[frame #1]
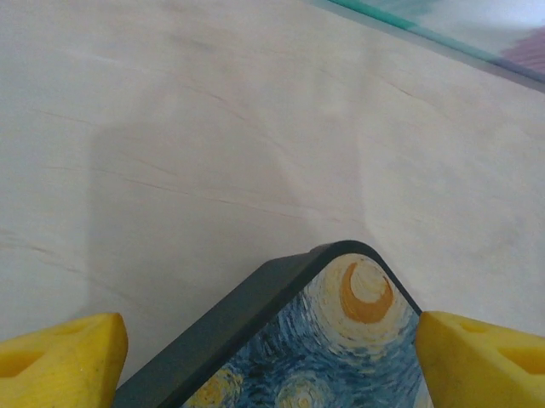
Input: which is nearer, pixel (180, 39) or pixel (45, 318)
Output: pixel (45, 318)
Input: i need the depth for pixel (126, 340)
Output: 0.096 metres
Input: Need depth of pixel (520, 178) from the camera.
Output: 0.251 metres
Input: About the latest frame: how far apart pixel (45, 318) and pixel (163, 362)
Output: 0.058 metres
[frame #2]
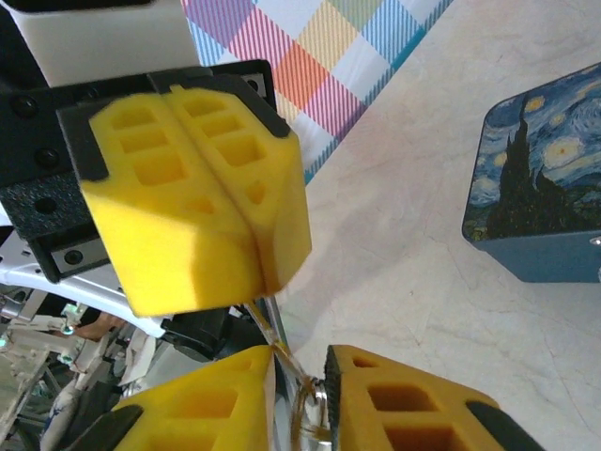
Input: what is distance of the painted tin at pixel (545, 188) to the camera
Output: 0.228 metres
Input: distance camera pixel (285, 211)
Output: 0.075 metres
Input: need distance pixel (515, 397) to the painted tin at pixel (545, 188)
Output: 0.144 metres
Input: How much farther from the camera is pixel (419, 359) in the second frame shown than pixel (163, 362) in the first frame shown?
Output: 0.199 metres
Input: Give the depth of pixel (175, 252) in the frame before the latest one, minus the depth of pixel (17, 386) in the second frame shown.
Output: -2.740 metres
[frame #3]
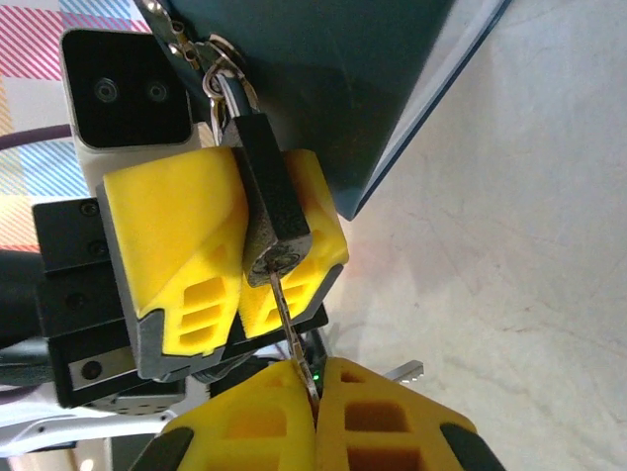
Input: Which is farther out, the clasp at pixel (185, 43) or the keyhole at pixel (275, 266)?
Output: the clasp
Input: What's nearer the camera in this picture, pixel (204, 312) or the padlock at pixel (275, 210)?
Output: the padlock at pixel (275, 210)
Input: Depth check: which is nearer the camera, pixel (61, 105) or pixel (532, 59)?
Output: pixel (532, 59)
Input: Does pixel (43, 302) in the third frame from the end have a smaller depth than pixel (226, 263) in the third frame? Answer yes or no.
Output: no
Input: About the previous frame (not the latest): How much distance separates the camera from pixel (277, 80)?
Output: 0.689 metres
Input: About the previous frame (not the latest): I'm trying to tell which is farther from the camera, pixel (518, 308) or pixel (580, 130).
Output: pixel (518, 308)
